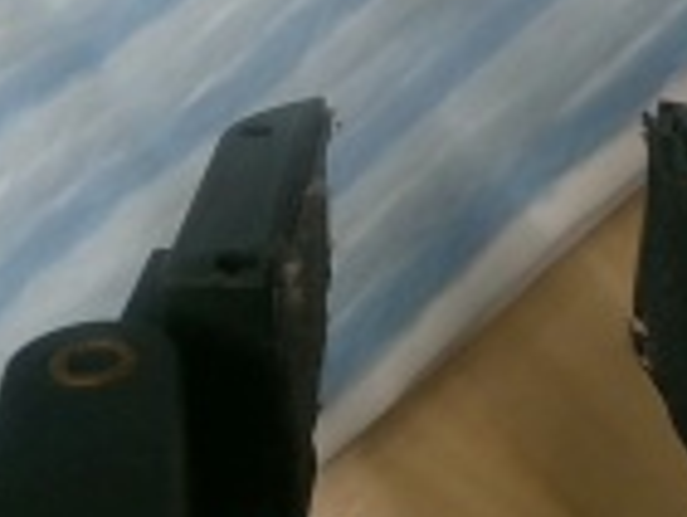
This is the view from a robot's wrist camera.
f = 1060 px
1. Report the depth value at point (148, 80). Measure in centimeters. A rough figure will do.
16cm
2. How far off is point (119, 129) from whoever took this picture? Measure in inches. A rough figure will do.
6in
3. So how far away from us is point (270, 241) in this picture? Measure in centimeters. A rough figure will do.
8cm
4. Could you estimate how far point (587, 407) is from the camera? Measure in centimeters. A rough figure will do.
15cm
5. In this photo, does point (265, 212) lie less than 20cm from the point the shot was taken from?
yes
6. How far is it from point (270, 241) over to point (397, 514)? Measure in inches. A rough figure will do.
3in
